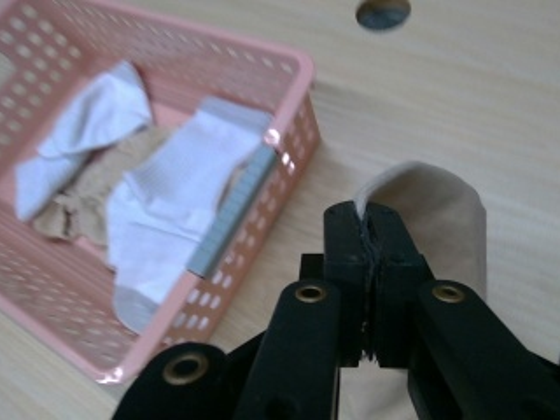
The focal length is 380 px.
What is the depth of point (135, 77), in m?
0.349
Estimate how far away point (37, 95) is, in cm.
35.2
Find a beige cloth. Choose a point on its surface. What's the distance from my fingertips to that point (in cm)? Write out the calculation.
Where the fingertips would meet: pixel (355, 231), depth ≈ 11.2 cm
Beige cloth: pixel (70, 217), depth ≈ 30.8 cm
Forward = object depth - fingertip depth = 30.8 - 11.2 = 19.6 cm
Right of the fingertips ≈ -21.6 cm
Down from the fingertips ≈ 0.0 cm
Total distance = sqrt(forward^2 + right^2 + down^2) = sqrt(19.6^2 + (-21.6)^2 + 0.0^2) = 29.2 cm
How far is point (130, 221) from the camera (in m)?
0.280
